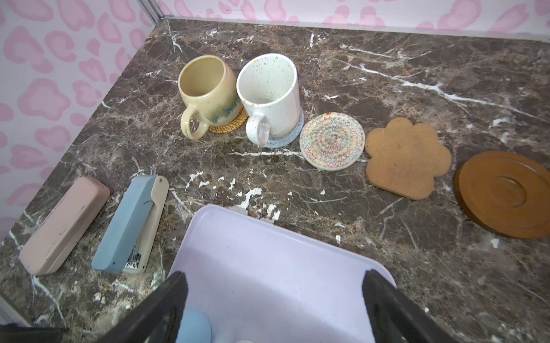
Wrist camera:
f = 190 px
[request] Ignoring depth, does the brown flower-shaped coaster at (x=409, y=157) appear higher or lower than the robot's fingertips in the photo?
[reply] Higher
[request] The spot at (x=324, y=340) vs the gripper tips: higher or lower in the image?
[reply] Lower
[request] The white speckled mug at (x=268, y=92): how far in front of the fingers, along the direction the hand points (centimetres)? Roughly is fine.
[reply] 31 centimetres
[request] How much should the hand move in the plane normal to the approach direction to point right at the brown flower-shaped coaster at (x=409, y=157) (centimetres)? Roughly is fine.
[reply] Right: 21 centimetres, down: 3 centimetres
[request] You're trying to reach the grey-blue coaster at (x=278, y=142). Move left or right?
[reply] Right
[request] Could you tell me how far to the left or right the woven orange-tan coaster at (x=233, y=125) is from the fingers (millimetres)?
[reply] Left: 73 millimetres
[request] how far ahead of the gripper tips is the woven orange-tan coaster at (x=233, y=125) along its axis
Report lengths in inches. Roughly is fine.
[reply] 13 inches
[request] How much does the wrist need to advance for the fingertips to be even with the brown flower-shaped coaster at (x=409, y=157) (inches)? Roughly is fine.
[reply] 8 inches
